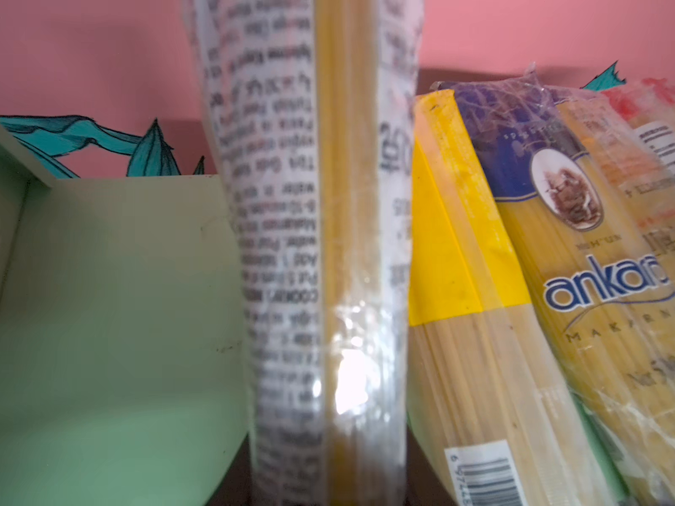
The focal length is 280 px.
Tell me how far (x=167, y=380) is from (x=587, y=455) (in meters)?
0.18

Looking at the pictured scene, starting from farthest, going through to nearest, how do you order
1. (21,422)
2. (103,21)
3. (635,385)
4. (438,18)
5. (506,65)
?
(506,65) → (438,18) → (103,21) → (635,385) → (21,422)

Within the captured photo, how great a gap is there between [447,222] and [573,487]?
115 mm

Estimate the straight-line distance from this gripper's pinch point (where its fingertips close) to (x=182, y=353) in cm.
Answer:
8.1

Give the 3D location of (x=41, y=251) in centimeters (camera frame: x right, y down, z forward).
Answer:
(-14.7, 0.0, 13.7)

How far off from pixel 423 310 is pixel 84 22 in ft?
1.00

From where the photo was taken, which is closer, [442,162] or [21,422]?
[21,422]

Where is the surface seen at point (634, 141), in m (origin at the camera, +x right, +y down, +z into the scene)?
(0.218, -0.077, 0.212)

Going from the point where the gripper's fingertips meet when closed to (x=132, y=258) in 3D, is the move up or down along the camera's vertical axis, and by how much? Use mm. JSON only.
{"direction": "up", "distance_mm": 45}

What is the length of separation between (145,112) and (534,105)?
1.120ft

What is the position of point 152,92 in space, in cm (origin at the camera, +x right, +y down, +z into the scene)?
(-17.5, -14.1, 25.9)

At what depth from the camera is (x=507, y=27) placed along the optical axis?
0.28m

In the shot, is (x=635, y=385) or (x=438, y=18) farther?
(x=438, y=18)

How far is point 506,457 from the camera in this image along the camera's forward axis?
0.397ft

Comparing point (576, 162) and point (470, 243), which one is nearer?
point (470, 243)

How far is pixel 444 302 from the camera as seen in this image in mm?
144

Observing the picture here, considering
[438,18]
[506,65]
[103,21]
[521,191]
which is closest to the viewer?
[521,191]

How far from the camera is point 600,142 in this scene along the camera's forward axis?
208mm

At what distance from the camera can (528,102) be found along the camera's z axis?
20.6cm

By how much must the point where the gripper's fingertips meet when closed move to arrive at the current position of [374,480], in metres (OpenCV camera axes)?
(0.011, -0.007, -0.039)

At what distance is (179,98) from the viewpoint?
0.27m

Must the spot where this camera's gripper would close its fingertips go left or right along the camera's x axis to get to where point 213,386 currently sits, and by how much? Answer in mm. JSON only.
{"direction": "left", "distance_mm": 54}

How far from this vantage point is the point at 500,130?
0.20 metres

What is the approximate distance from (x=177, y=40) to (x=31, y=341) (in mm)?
227

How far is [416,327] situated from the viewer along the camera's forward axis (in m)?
0.14

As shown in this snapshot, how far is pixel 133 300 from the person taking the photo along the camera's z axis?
13.8 cm

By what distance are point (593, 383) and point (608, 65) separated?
401 mm
